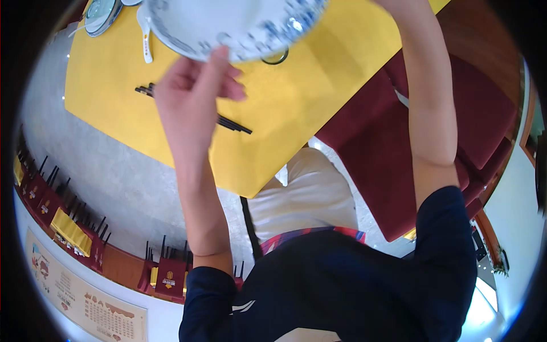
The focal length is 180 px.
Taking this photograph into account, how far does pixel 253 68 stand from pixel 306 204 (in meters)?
0.384

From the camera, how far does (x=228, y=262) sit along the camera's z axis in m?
0.290

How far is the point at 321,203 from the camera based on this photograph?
49.5 cm

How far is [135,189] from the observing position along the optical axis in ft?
4.675

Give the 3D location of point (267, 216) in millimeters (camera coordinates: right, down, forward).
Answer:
(-49, 128, 531)

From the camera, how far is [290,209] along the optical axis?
0.515 m

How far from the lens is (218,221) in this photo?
0.897ft

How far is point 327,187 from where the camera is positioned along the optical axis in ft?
1.703

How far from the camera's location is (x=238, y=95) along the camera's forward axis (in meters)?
0.168

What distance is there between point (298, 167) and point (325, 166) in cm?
9.3

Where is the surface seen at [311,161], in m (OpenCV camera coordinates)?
(0.097, -0.045, 0.595)

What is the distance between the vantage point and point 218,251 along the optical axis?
28.6 cm

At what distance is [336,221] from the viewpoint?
47.0cm

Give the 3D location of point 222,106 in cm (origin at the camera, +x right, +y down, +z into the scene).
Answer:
(-12.8, -14.6, 33.8)
